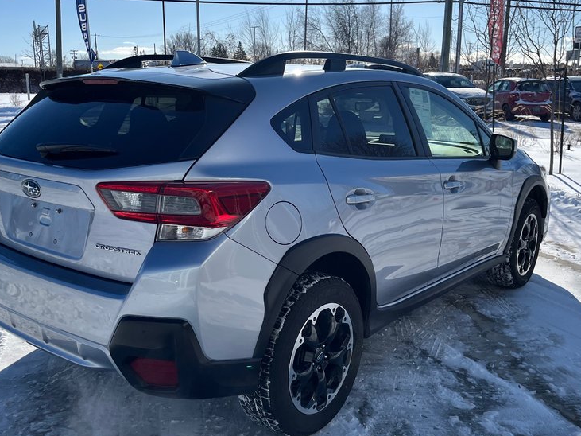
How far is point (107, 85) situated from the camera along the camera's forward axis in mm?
2759

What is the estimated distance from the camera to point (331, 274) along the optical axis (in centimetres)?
291

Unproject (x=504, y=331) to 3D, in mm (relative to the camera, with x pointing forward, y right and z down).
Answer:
(4095, 1468, 779)

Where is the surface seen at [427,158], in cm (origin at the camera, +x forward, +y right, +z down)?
(353, 81, -35)

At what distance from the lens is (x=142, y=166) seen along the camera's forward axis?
2277 mm

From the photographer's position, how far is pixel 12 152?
279cm

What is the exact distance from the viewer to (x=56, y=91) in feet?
9.81

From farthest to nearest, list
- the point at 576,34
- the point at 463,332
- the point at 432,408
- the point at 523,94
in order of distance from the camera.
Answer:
the point at 523,94 > the point at 576,34 > the point at 463,332 > the point at 432,408

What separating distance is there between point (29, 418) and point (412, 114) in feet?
8.84

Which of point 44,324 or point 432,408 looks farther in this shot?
point 432,408

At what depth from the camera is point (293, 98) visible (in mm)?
2770

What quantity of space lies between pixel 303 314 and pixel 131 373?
760 millimetres

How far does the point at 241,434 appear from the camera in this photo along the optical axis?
9.29 feet

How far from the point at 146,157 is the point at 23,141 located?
2.98ft

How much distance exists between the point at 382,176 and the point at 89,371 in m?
2.00

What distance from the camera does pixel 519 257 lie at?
189 inches

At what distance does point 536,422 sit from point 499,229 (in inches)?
64.7

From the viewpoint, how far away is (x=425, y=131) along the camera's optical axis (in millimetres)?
3669

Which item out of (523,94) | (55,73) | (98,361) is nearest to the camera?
(98,361)

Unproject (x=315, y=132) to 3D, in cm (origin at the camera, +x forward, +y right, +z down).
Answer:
(283, 12, -41)

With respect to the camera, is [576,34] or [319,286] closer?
[319,286]

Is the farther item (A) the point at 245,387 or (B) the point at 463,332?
(B) the point at 463,332

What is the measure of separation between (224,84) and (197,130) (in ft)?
1.03
